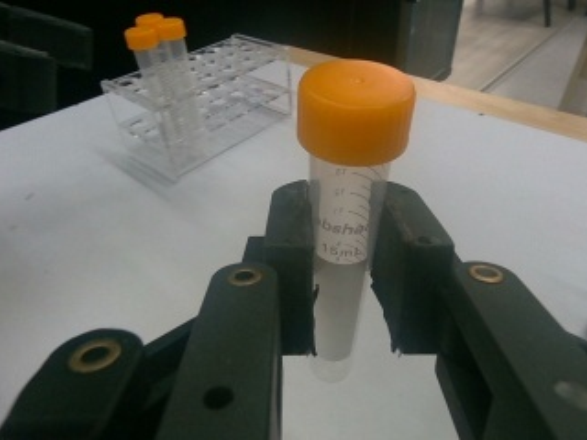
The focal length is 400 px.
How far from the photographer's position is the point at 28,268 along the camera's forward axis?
11.30 inches

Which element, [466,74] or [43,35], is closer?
[43,35]

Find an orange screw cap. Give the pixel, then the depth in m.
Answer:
(354, 120), 0.063 m

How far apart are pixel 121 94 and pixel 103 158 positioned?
0.279 ft

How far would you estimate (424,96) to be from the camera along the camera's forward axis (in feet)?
1.622

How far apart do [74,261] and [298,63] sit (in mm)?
448

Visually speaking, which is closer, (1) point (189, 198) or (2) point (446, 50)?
(1) point (189, 198)

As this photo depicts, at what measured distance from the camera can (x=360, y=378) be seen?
207mm

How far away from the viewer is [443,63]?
190.0cm

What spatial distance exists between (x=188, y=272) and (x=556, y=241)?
0.844ft

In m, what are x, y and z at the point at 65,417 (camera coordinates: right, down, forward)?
(-0.027, 0.024, 0.049)

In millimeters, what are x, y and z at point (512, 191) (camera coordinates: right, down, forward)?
(179, -23, 315)

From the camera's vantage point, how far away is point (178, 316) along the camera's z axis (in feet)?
0.810

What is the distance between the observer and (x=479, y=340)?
6.0 cm

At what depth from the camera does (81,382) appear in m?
0.054

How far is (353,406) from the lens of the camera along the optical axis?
197 mm

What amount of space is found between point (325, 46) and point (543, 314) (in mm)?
1501

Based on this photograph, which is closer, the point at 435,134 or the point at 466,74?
the point at 435,134
